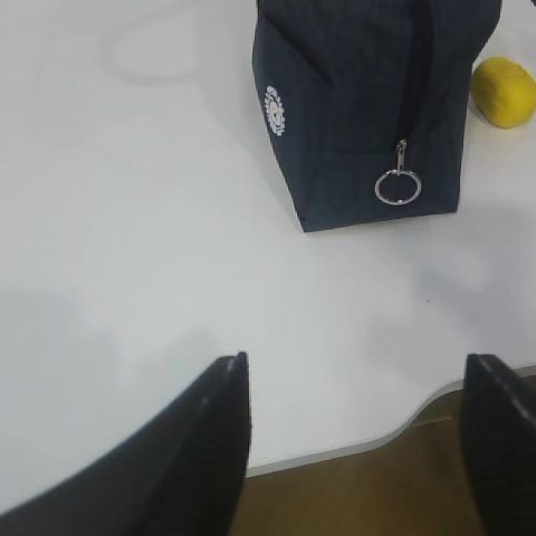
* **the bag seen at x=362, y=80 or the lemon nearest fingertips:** The bag
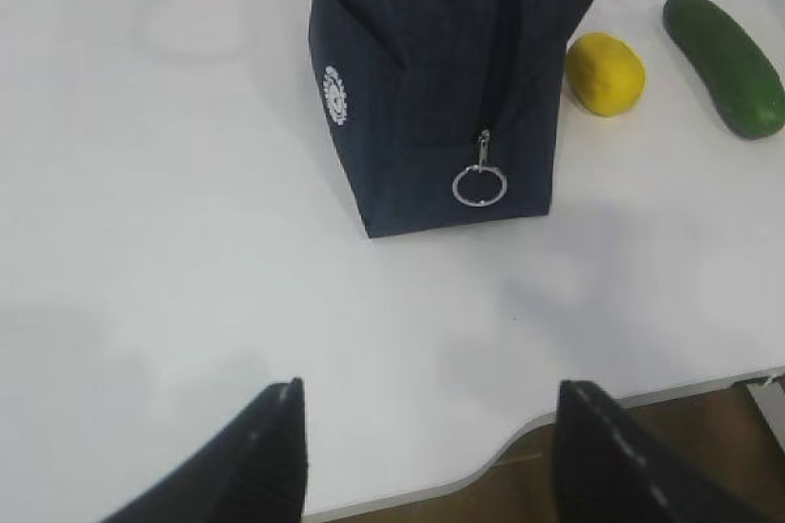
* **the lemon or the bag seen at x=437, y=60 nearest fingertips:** The bag
